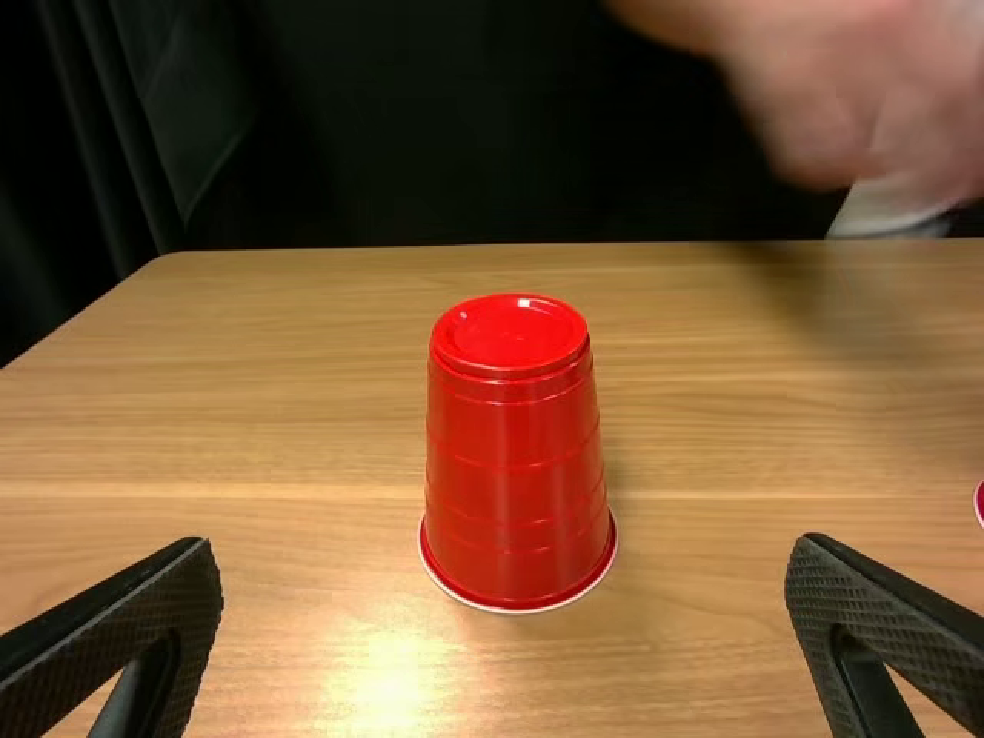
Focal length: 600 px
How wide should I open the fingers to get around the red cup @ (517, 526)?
Roughly 7.0 cm
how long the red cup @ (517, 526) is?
Roughly 13.5 cm
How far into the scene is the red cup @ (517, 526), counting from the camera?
Roughly 23.7 cm
